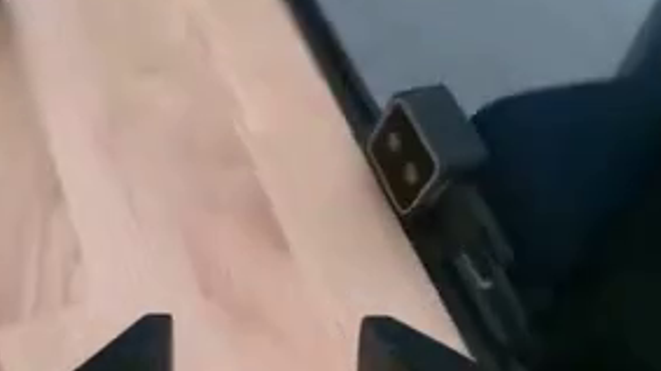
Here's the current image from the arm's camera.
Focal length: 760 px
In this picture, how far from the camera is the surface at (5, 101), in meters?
0.370

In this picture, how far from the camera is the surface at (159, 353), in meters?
0.090

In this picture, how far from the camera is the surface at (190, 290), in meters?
0.335

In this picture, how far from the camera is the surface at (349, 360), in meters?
0.333

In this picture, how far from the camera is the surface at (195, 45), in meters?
0.414

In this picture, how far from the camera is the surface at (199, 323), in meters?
0.327

